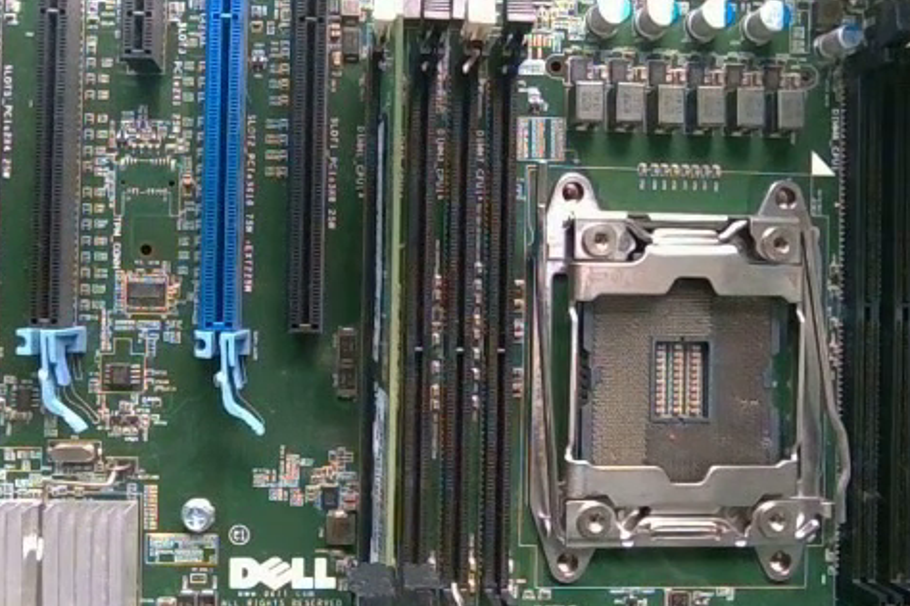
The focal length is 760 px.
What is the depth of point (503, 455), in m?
0.190
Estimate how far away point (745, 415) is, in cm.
19.4
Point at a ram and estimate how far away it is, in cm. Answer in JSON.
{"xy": [394, 311], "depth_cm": 18.7}
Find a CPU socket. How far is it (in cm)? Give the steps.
Pixel: (686, 369)
Endpoints: (682, 215), (682, 545)
Apparent span = 545 − 215 = 330 px
Actual span ≈ 8.4 cm
Depth = focal length × actual span / apparent span = 760 × 8.4 / 330 = 19.3 cm
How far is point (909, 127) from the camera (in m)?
0.195
